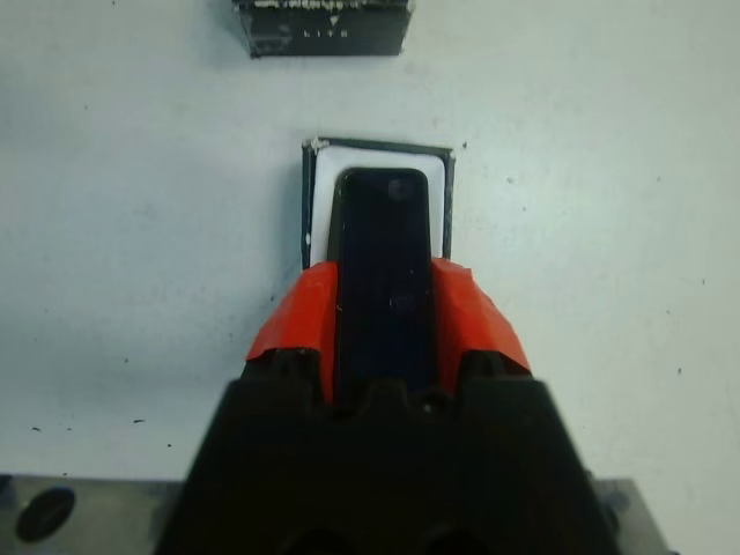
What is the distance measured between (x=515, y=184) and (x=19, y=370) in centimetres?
20.1

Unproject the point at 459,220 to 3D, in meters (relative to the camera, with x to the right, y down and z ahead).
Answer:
(0.031, -0.032, 0.139)

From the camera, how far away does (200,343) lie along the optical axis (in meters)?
0.129

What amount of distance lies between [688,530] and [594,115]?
205 mm

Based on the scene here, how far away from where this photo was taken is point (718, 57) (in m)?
0.146

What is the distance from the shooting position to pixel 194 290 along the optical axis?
127mm

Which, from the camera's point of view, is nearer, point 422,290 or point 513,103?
point 422,290

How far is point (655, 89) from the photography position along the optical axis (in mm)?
144

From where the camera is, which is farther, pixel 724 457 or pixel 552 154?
pixel 724 457

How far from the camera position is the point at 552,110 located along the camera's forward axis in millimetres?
139

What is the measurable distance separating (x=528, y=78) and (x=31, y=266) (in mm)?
199

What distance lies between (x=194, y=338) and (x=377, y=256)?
0.254 feet

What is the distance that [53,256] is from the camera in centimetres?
12.0

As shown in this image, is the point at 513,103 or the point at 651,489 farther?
the point at 651,489

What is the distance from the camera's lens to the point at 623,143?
144 millimetres

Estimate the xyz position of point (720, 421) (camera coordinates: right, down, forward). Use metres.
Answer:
(0.166, 0.060, 0.164)

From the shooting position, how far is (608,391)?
15.4 cm

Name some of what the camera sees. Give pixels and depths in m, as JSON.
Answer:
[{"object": "box", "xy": [309, 197], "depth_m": 0.108}, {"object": "worktop", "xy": [600, 231], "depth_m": 0.147}, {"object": "lid", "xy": [320, 29], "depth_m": 0.110}]
